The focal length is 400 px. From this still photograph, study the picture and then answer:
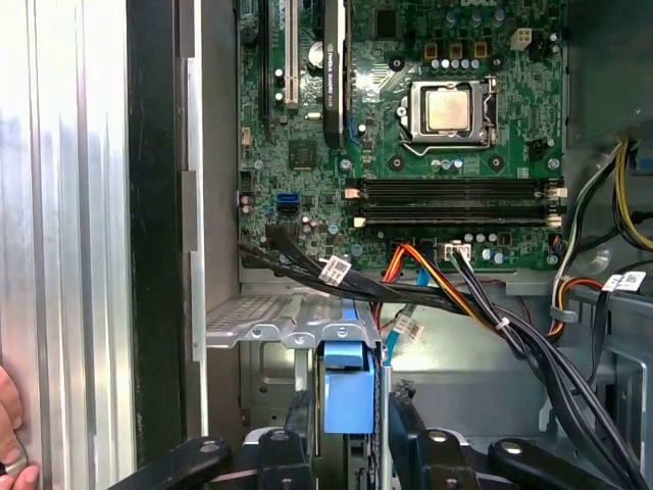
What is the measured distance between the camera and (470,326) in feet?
1.079

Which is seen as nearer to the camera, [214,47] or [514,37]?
[214,47]

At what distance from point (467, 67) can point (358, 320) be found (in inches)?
8.62

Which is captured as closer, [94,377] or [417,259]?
[417,259]

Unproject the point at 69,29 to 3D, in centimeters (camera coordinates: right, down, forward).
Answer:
(-21.1, -18.1, 32.7)

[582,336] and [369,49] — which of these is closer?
[582,336]

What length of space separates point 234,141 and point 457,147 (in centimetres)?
16.8

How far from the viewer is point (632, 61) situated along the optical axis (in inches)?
9.62

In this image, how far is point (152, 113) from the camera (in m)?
0.153

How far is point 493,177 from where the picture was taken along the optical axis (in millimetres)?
306

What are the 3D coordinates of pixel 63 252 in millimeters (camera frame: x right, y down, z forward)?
(-220, 3, 334)

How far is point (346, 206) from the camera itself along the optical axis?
0.308 metres

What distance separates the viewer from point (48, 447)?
1.126 feet

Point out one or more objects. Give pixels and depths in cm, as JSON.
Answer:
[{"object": "disk", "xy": [342, 379], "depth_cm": 17.2}, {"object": "metal drive cage", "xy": [270, 332], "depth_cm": 17.1}]

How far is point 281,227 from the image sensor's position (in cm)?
26.7

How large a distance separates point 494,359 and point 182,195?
28.2 centimetres

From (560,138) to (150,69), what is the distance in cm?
29.0

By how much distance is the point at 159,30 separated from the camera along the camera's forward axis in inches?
5.97
